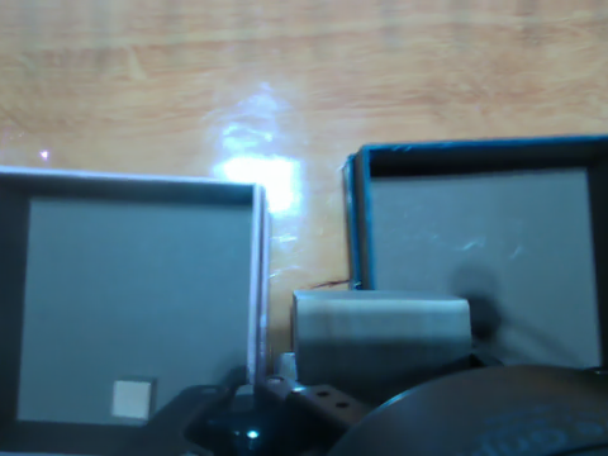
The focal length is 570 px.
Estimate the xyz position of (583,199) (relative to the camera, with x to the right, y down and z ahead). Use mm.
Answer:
(171, -17, 361)

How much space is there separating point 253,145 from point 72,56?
12.7 cm

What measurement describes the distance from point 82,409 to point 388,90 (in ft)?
0.890

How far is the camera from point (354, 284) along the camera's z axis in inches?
13.93

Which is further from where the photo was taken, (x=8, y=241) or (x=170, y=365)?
(x=170, y=365)

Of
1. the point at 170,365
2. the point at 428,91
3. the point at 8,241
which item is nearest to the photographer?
the point at 8,241

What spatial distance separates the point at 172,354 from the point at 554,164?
0.254 m

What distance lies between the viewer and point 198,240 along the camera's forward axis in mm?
349

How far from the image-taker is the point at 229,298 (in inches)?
13.73

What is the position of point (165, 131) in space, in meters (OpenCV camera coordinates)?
(-0.087, -0.061, 0.357)

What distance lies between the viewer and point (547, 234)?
1.178 feet

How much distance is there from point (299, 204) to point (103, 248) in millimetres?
124

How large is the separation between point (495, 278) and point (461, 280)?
21mm

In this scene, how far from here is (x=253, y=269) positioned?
0.278m

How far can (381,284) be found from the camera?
0.353 meters

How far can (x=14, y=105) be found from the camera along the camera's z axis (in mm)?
353

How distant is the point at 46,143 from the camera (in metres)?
0.353

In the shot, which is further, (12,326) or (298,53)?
(298,53)

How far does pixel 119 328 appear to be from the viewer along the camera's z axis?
0.343 metres

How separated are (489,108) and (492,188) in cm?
5.2

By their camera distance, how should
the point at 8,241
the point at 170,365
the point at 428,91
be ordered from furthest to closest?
the point at 428,91
the point at 170,365
the point at 8,241

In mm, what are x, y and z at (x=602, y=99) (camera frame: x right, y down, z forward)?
(188, -81, 373)

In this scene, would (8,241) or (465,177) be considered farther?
(465,177)
